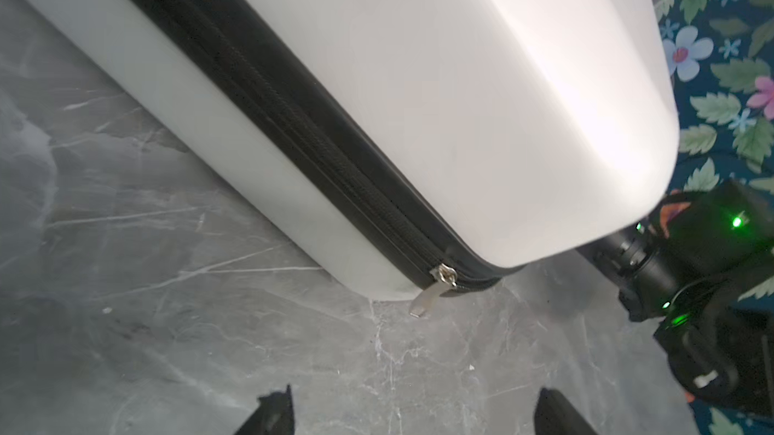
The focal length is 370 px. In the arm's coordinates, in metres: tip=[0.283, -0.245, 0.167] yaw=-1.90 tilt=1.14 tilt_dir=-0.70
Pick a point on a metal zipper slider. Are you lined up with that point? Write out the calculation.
Metal zipper slider: pixel (445, 275)
Spot straight below the gripper: (235, 428)
Offset right in the image: about 0.052 m
Offset up in the image: about 0.059 m
Image right, in the arm's axes = (cos(yaw), sin(yaw)) = (cos(-1.90), sin(-1.90)) = (-0.323, -0.946)
Image up, in the arm's axes = (-sin(yaw), cos(yaw)) = (0.946, -0.323)
Move = offset right * image right + offset up * image up = 0.052 * (-0.323, -0.946) + 0.059 * (0.946, -0.323) = (0.039, -0.068) m
Target = tip + move = (0.283, -0.245) + (0.039, -0.068) = (0.322, -0.313) m
Length of the move = sqrt(0.039^2 + (-0.068)^2) = 0.078 m
Lined up (within 0.02 m)? 0.078 >= 0.02, so no
